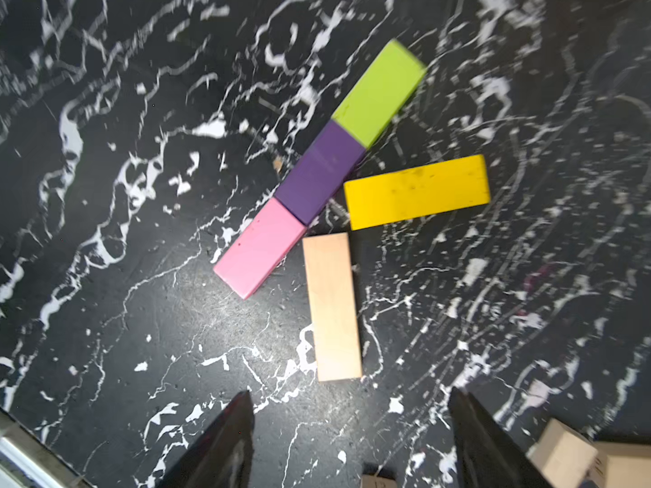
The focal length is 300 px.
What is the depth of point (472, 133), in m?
0.206
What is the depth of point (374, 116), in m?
0.192
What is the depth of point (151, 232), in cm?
20.8
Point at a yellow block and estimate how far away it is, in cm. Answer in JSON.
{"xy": [433, 189], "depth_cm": 19.3}
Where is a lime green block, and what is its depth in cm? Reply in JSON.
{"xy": [387, 84], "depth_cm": 19.0}
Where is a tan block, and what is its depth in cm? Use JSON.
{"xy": [562, 457], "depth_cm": 19.7}
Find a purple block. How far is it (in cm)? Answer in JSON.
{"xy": [321, 170], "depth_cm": 19.3}
